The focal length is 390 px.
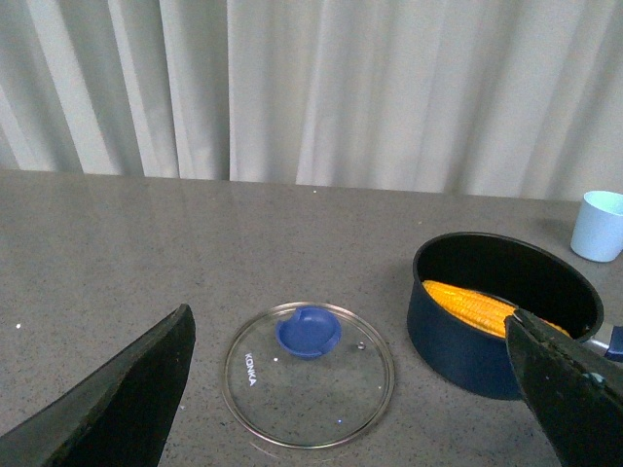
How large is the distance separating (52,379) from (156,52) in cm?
52.1

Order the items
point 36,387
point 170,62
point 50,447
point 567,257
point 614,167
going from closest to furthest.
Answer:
point 50,447
point 36,387
point 567,257
point 170,62
point 614,167

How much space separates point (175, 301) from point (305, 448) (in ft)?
0.782

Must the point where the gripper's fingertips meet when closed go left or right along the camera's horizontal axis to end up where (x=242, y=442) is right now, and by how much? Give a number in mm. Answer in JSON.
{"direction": "left", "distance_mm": 64}

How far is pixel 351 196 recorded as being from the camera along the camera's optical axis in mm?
717

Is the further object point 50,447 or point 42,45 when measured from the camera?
point 42,45

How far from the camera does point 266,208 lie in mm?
672

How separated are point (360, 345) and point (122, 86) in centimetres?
60.8

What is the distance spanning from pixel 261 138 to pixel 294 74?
0.405ft

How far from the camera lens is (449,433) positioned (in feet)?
1.065

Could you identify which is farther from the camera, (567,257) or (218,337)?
(567,257)

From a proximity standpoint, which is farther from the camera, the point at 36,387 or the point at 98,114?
the point at 98,114

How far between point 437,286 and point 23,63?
2.575 feet

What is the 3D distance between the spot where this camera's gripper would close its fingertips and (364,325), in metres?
0.336

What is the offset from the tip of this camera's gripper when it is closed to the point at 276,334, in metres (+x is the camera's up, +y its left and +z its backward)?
(-0.065, 0.039, -0.253)

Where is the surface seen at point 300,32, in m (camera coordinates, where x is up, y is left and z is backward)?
(0.328, 0.016, -0.612)

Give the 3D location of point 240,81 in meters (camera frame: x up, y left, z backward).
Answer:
(0.257, 0.113, -0.631)

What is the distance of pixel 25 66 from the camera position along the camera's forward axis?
685mm

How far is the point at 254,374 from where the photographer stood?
37.0 centimetres

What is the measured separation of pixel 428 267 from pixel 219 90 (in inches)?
18.67

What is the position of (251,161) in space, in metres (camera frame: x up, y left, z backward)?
(0.144, 0.109, -0.718)

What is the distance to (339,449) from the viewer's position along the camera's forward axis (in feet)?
1.017

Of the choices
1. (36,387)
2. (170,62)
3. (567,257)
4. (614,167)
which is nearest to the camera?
(36,387)

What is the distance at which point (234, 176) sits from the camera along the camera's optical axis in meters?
0.732

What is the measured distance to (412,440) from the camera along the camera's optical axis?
319 millimetres

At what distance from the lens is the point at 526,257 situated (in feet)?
1.392

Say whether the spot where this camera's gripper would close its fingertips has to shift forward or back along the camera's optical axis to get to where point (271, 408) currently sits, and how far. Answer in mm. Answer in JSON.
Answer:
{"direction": "forward", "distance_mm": 238}
